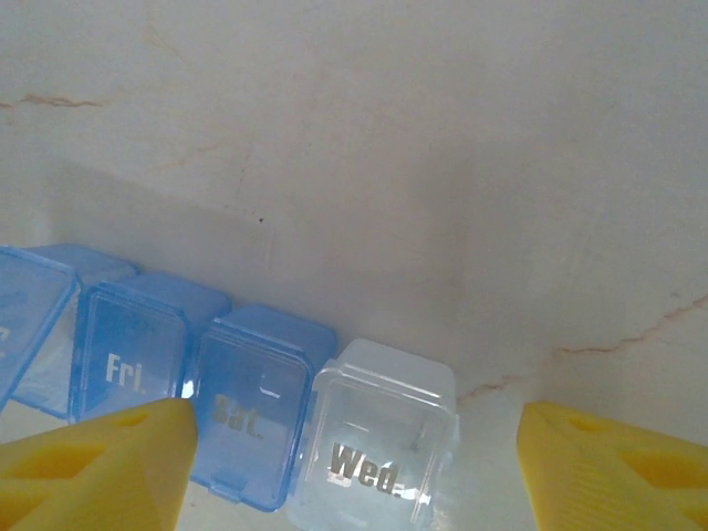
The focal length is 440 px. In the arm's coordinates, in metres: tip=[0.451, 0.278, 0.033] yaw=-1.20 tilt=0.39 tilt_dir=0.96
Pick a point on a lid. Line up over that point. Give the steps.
Lid: at (261, 354)
Going straight down, the gripper lands at: (358, 420)
Offset right in the picture ≈ -0.019 m
Offset up in the picture ≈ 0.016 m
Picture right, in the arm's axes = (cos(yaw), sin(yaw)) = (cos(-1.20), sin(-1.20)) = (0.362, -0.932)
Picture up, in the arm's axes = (-sin(yaw), cos(yaw)) = (0.932, 0.362)
Move = offset right × picture right + offset up × picture up = -0.019 × (0.362, -0.932) + 0.016 × (0.932, 0.362) = (0.008, 0.024) m
New position = tip + move = (0.451, 0.278) + (0.008, 0.024) = (0.459, 0.302) m
Distance to move = √(0.008² + 0.024²) = 0.025 m
Lined up before moving (within 0.02 m)? 0.025 ≥ 0.02, so no
